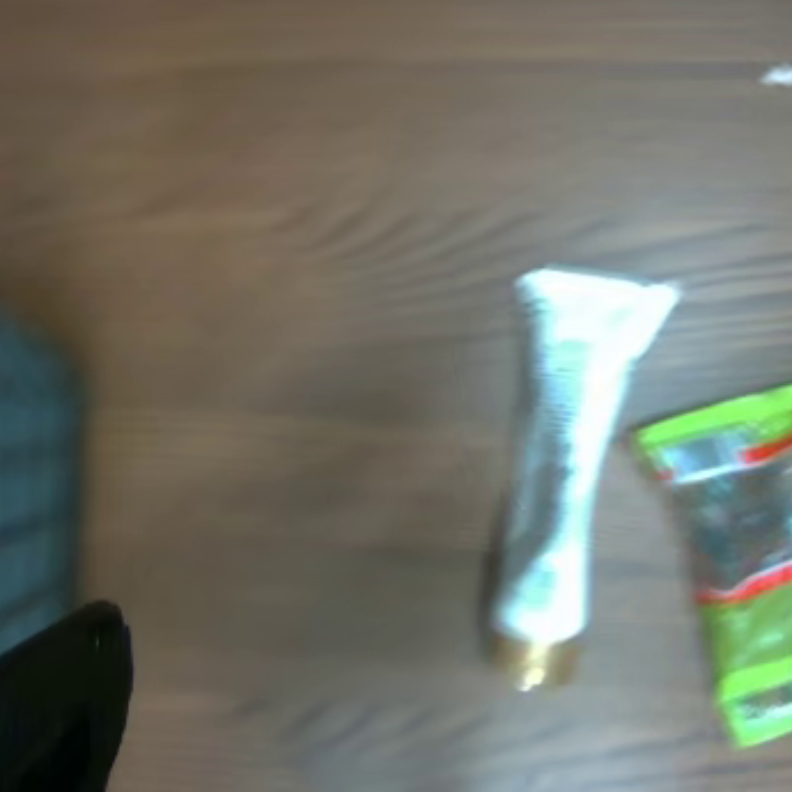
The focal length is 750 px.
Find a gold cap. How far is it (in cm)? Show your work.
Location: (536, 664)
Endpoints: (495, 659), (573, 666)
Apparent span = sqrt((573 - 495)^2 + (666 - 659)^2) = 78 px
Actual span: about 4.1 cm
Distance = focal length * actual span / apparent span = 750 * 4.1 / 78 = 39.4 cm
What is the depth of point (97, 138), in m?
0.442
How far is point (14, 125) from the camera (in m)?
0.445
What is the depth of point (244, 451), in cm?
43.2
